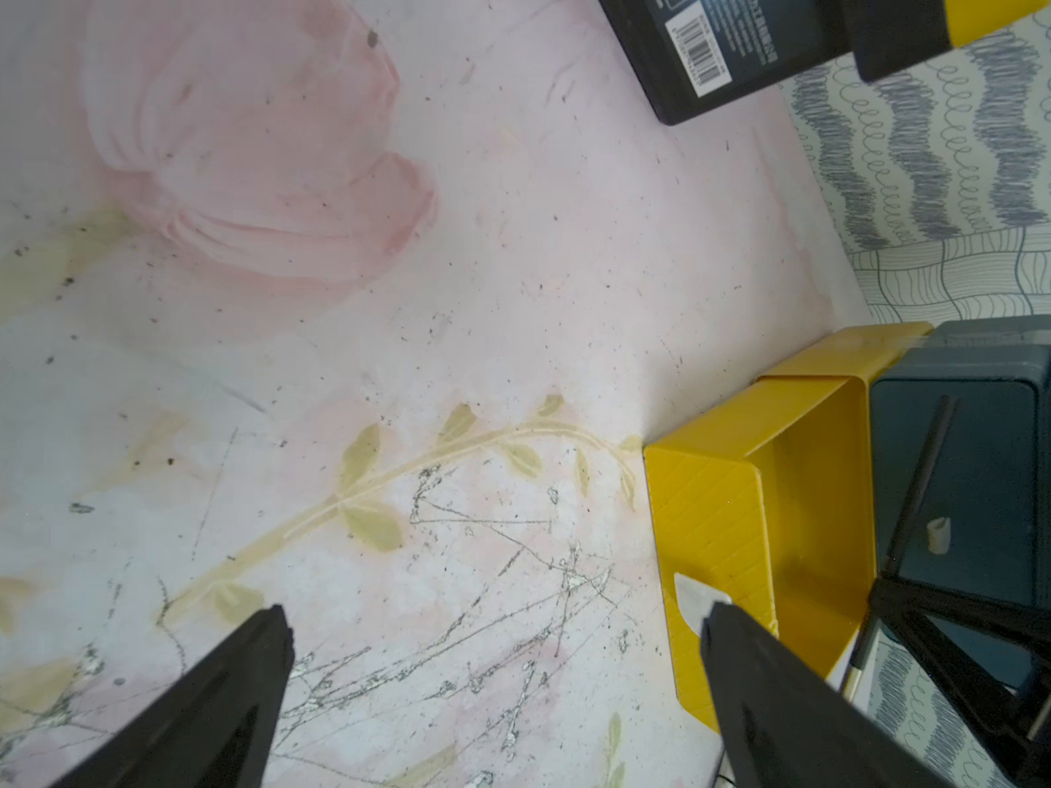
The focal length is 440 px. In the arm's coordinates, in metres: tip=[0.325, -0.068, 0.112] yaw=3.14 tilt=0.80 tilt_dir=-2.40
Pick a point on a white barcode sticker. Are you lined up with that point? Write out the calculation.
White barcode sticker: pixel (688, 25)
Where the gripper would land, going straight down: (350, 532)
Gap right in the image ~ 0.154 m
Gap up in the image ~ 0.227 m
Image right, in the arm's axes = (cos(yaw), sin(yaw)) = (cos(3.14), sin(3.14)) = (-1.000, 0.002)
Image up, in the arm's axes = (-sin(yaw), cos(yaw)) = (-0.002, -1.000)
Move = gap right * image right + gap up * image up = 0.154 * (-1.000, 0.002) + 0.227 * (-0.002, -1.000) = (-0.154, -0.227) m
Target = tip + move = (0.325, -0.068) + (-0.154, -0.227) = (0.171, -0.295) m
Length of the move = sqrt((-0.154)**2 + (-0.227)**2) = 0.274 m
Lined up (within 0.02 m)? 0.274 >= 0.02, so no
